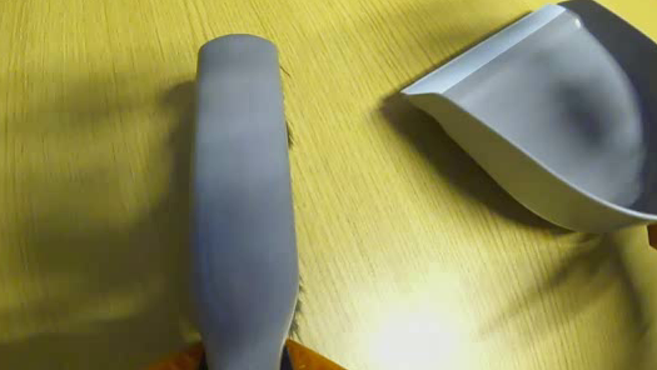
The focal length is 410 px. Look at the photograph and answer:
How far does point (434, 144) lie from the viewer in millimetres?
194

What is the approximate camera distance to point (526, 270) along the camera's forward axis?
186 mm

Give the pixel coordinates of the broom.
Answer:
[243, 213]

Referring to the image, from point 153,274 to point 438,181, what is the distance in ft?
0.448

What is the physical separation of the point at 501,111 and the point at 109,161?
20.6cm

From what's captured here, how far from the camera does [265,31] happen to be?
19.3 cm

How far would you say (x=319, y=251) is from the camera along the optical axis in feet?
0.544

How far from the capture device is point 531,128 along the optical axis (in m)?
0.212

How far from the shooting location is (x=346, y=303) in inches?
6.37

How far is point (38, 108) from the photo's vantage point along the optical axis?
153 mm

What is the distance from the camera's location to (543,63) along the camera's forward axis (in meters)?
0.233

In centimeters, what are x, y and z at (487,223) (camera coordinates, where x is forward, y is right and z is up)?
(18.8, 8.0, -2.2)

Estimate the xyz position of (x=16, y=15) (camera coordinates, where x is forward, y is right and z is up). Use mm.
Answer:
(164, -180, 116)

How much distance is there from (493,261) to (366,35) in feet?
0.488

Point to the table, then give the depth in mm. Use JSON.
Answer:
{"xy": [13, 213], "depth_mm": 137}

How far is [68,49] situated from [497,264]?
25.2cm
